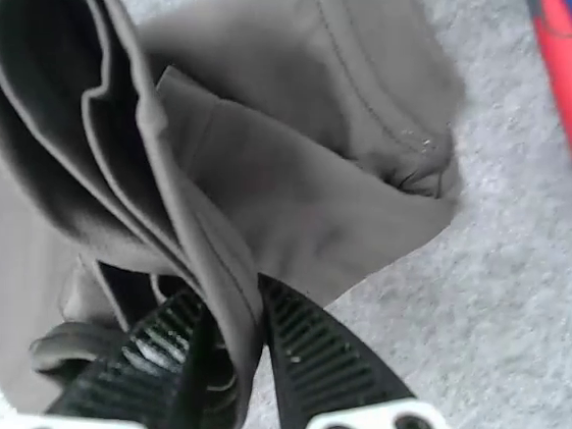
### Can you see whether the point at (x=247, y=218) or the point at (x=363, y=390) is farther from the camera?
The point at (x=247, y=218).

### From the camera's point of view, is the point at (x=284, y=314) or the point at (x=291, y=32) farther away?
The point at (x=291, y=32).

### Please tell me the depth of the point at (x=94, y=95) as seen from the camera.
4.1 in.

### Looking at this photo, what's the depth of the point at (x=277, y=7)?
5.8 in.

